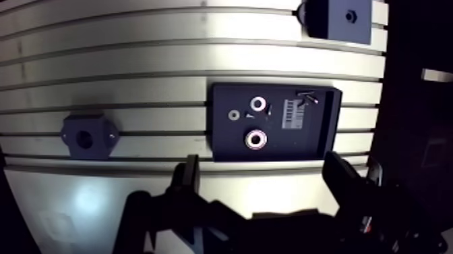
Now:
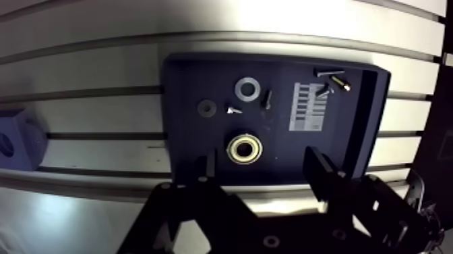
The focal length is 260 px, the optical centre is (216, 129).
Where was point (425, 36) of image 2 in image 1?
[371, 66]
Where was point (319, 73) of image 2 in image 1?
[299, 93]
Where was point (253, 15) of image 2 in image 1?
[261, 60]
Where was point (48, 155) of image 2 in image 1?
[117, 148]
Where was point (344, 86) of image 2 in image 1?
[314, 100]
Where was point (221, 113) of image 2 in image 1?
[242, 118]
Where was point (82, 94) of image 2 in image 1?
[151, 105]
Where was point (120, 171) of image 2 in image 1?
[173, 157]
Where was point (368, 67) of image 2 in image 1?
[328, 89]
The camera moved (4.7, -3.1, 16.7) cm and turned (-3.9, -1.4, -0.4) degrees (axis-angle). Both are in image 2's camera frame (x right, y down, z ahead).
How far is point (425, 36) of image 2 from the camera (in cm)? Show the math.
Match in image 1: (371, 66)
Lens distortion: too large to triangulate
Depth by eye: about 20.9 cm
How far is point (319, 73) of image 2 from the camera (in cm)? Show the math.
Match in image 1: (299, 93)
Lens distortion: too large to triangulate
Depth by eye: about 22.2 cm
